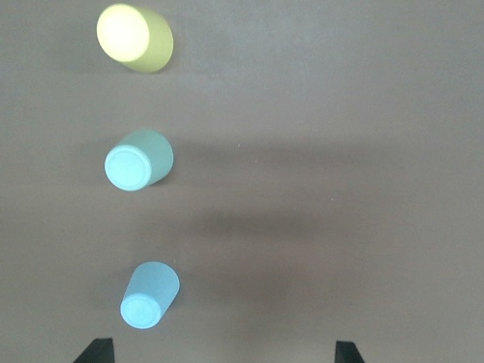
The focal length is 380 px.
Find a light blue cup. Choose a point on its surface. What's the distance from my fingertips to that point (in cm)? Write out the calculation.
Where the fingertips would meet: at (228, 349), depth ≈ 16.4 cm
Light blue cup: at (139, 161), depth ≈ 44.3 cm
Ahead = object depth - fingertip depth = 44.3 - 16.4 = 27.9 cm
Right of the fingertips ≈ -12.3 cm
Down from the fingertips ≈ -12.2 cm
Total distance = sqrt(ahead^2 + right^2 + down^2) = sqrt(27.9^2 + (-12.3)^2 + (-12.2)^2) = 32.8 cm
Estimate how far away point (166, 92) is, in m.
0.50
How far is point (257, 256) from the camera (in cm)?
57.5
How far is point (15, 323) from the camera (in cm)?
61.8
